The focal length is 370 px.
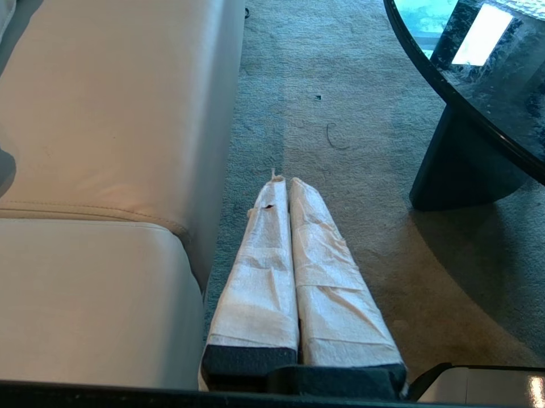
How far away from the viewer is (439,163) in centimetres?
69.3

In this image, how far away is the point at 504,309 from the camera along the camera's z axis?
29.64 inches

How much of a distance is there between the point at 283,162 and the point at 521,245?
0.564m

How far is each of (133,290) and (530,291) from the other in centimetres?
80.8

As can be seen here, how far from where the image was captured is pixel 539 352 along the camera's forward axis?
2.339 ft

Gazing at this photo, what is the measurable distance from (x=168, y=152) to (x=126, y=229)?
0.313ft

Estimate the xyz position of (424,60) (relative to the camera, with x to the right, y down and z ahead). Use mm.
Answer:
(186, -176, 464)

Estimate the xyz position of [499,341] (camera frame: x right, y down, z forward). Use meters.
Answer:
(0.432, 0.264, 0.718)

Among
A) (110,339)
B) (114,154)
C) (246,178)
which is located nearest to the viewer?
(110,339)

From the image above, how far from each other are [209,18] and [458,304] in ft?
2.284

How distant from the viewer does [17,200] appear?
343 mm

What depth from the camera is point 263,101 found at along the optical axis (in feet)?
3.429

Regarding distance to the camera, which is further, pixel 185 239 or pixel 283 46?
pixel 283 46

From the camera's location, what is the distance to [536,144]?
39.3cm

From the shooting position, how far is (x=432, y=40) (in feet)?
1.584

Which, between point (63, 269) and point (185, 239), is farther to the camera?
point (185, 239)

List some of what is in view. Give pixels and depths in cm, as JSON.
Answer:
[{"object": "carpet", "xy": [343, 113], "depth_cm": 102.8}, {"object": "sofa", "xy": [87, 142], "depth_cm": 37.2}]

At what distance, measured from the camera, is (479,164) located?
0.718 m
